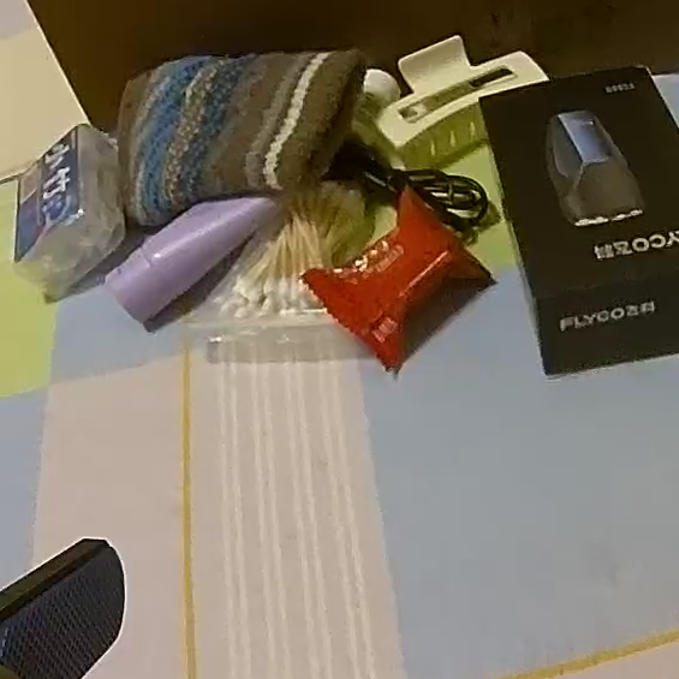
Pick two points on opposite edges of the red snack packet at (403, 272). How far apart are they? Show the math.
Physical size ~ 5.9 cm
Edge pixels: (344, 326), (451, 230)
Apparent size = sqrt((451 - 344)**2 + (326 - 230)**2) = 144 px
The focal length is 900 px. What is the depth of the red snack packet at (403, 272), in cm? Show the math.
Depth = focal length * physical size / apparent size = 900 * 5.9 / 144 = 36.9 cm
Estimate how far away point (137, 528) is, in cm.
33.7
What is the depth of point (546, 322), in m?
0.320
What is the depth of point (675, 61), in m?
0.440
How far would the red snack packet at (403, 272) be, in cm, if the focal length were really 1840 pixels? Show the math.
Depth = focal length * physical size / apparent size = 1840 * 5.9 / 144 = 75.4 cm
